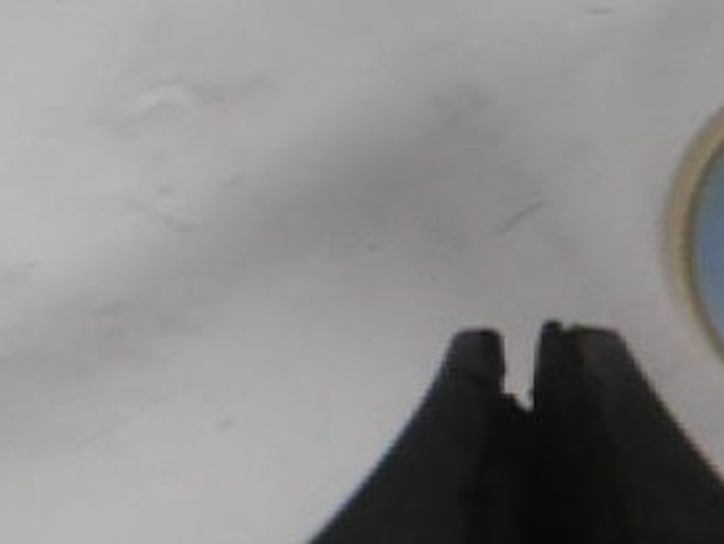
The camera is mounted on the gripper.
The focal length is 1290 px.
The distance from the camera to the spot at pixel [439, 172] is 231 mm.
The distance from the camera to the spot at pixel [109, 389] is 243 mm.
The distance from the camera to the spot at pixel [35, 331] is 243 mm.
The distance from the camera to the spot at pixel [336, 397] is 240 mm.
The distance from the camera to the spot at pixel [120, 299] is 240 mm.
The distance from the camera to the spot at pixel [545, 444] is 115 mm.
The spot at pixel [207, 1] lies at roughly 230 mm from the camera.
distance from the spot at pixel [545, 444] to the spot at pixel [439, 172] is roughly 121 mm
